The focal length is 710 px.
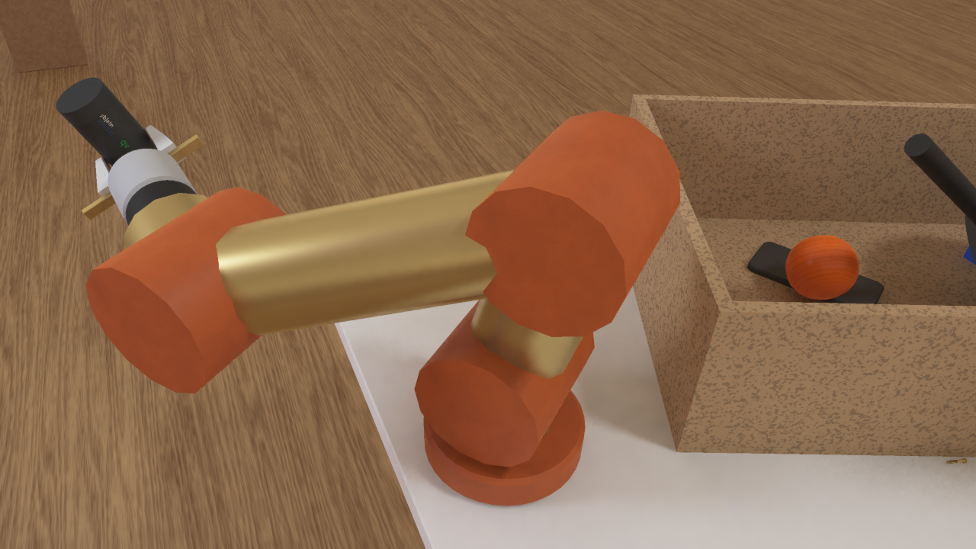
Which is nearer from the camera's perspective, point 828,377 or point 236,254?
point 236,254

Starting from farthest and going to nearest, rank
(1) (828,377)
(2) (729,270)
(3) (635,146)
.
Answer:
(2) (729,270), (1) (828,377), (3) (635,146)

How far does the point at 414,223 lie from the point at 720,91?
274.4cm

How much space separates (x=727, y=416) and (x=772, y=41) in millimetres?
3251

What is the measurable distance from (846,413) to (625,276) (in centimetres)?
33.1

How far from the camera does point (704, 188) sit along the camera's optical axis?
93.0cm

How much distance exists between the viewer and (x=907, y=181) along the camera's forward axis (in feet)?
3.04

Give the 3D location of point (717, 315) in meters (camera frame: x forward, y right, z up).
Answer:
(0.552, 0.178, -0.032)

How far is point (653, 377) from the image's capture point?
28.55 inches

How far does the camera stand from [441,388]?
0.56m

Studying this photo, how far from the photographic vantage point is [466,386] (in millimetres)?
541

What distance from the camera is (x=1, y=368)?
5.192 feet

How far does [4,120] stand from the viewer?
2.51m

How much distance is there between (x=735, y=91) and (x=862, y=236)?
2.17 metres

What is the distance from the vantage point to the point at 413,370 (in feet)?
2.37

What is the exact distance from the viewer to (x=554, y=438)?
2.021ft

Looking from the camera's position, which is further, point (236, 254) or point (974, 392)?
point (974, 392)

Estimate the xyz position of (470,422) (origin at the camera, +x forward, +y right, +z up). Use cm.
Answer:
(56.4, -1.4, -11.7)

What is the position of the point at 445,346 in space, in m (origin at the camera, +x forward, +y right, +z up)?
(0.560, -0.033, -0.057)

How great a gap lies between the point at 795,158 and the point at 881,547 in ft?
1.62

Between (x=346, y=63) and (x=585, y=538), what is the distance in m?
2.76

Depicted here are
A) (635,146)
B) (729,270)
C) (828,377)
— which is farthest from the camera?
(729,270)

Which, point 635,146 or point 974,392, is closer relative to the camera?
point 635,146
